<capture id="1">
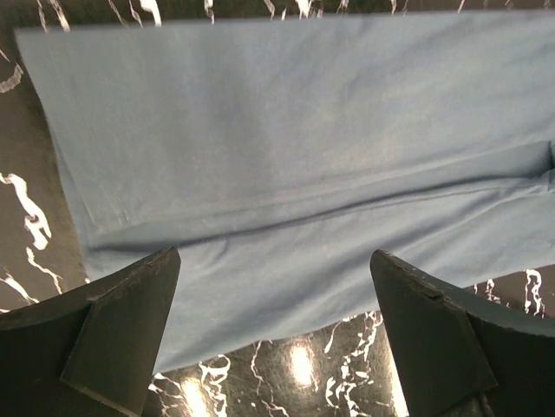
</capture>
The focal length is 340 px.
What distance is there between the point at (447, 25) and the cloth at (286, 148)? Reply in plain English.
The vector from the point at (447, 25) to the cloth at (286, 148) has a length of 0.155 metres.
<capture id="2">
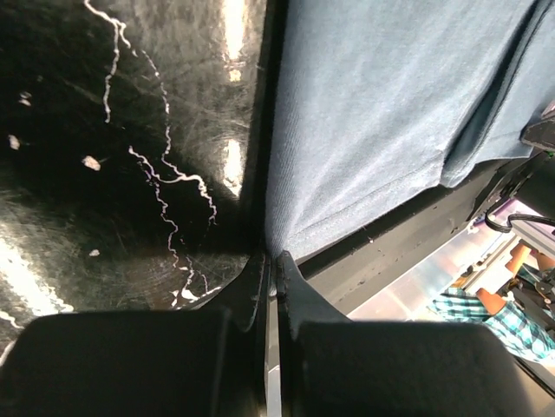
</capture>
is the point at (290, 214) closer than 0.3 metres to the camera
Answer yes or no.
Yes
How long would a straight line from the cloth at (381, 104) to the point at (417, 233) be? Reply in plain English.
The actual distance between the cloth at (381, 104) and the point at (417, 233) is close to 0.202 metres.
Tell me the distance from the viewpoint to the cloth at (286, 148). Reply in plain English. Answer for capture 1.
The depth at the cloth at (286, 148) is 0.255 metres.
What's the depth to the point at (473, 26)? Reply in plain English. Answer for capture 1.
From the lens, the point at (473, 26) is about 0.260 metres away.
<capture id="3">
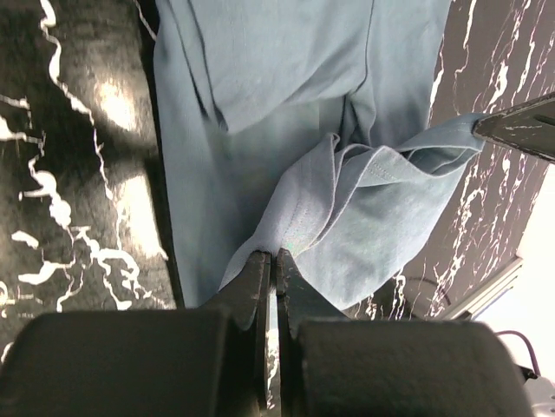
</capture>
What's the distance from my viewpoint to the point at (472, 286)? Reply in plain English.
The camera sees the point at (472, 286) at a depth of 0.581 metres.
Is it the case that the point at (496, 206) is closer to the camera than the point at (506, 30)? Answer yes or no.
No
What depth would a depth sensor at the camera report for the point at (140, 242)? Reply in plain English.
The photo places the point at (140, 242) at a depth of 0.194 metres.
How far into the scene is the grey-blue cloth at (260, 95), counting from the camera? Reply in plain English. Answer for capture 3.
The camera sees the grey-blue cloth at (260, 95) at a depth of 0.178 metres.
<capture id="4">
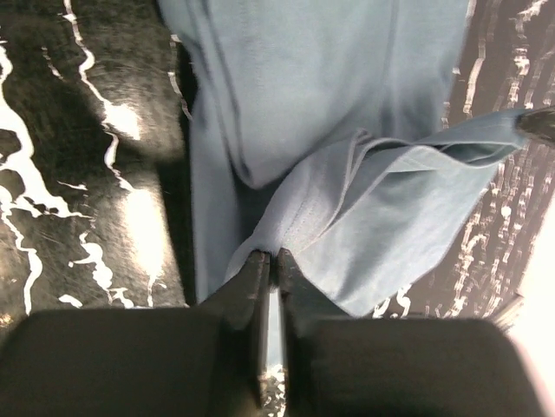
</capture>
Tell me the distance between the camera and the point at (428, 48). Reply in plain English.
Relative to the camera, the point at (428, 48) sits at a depth of 0.248 metres.
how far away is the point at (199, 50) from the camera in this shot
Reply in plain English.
The range from the camera to the point at (199, 50) is 0.158 metres.
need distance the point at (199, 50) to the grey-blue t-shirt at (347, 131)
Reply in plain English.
The distance of the point at (199, 50) from the grey-blue t-shirt at (347, 131) is about 0.108 metres.
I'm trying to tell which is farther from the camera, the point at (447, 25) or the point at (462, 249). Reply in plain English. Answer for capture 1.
Of the point at (447, 25) and the point at (462, 249), the more remote from the camera is the point at (462, 249).
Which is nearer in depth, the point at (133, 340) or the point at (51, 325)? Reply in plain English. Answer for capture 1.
Comparing how far the point at (133, 340) and the point at (51, 325) are from the camera, the nearer is the point at (51, 325).
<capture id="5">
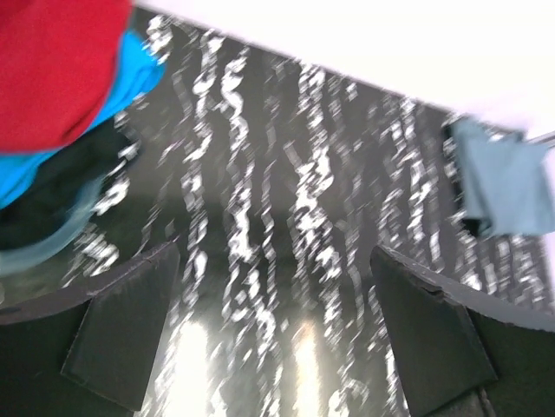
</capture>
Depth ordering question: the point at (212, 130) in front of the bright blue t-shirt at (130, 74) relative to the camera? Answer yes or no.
No
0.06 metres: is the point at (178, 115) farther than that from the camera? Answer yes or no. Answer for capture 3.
Yes
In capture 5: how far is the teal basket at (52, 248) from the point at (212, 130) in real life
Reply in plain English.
Measured in 3D, the distance from the point at (212, 130) to the teal basket at (52, 248) is 0.244 metres.
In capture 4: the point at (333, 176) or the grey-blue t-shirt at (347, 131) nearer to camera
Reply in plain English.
From the camera's viewpoint, the closer of the point at (333, 176) and the grey-blue t-shirt at (347, 131) is the point at (333, 176).
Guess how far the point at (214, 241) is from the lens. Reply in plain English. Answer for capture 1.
Along the camera's viewing axis, the point at (214, 241) is 0.264 metres out.
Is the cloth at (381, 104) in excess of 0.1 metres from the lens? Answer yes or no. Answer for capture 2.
Yes
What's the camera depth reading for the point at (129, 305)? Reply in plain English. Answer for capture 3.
The point at (129, 305) sits 0.206 metres from the camera.
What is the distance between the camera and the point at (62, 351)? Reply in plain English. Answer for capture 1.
Looking through the camera, the point at (62, 351) is about 0.070 metres away.
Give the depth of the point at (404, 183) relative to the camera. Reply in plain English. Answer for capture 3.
The photo places the point at (404, 183) at a depth of 0.229 metres.
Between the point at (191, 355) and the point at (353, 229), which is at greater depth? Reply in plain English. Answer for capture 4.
Ranking the point at (191, 355) and the point at (353, 229) by depth, the farther comes out as the point at (353, 229).
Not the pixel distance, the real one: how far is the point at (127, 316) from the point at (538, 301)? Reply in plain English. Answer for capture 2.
The distance from the point at (127, 316) to the point at (538, 301) is 1.521 metres.
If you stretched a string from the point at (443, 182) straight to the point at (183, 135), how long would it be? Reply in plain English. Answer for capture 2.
distance from the point at (443, 182) to the point at (183, 135) is roughly 0.183 metres
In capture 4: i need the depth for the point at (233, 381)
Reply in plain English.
Measured from the camera, the point at (233, 381) is 0.051 metres away.
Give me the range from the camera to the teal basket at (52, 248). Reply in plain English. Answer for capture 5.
The range from the camera to the teal basket at (52, 248) is 0.279 metres.
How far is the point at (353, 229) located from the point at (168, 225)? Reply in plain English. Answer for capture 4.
The Euclidean distance from the point at (353, 229) to the point at (168, 225) measures 0.113 metres.
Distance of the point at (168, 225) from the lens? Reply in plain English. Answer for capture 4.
The depth at the point at (168, 225) is 0.193 metres.
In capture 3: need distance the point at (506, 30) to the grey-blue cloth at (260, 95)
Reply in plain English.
The point at (506, 30) and the grey-blue cloth at (260, 95) are 0.303 metres apart.
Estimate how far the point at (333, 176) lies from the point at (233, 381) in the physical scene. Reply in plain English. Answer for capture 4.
The point at (233, 381) and the point at (333, 176) sit about 0.144 metres from each other.
